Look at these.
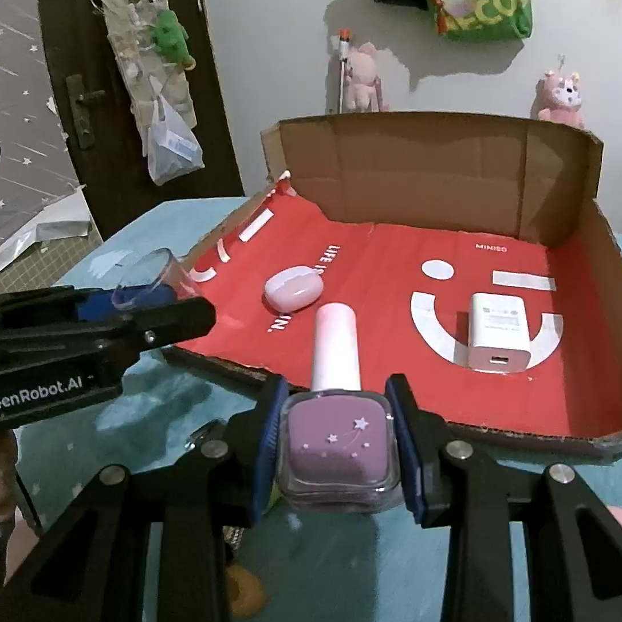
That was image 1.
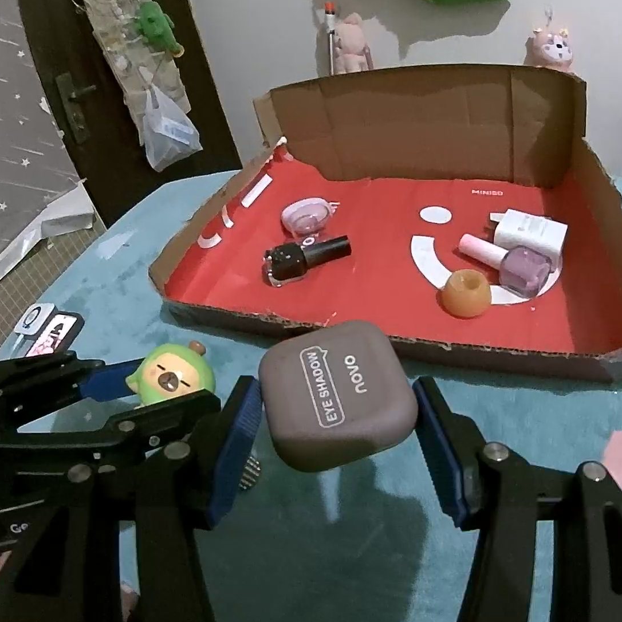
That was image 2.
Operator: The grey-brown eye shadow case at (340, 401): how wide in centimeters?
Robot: Probably around 4.8 cm.
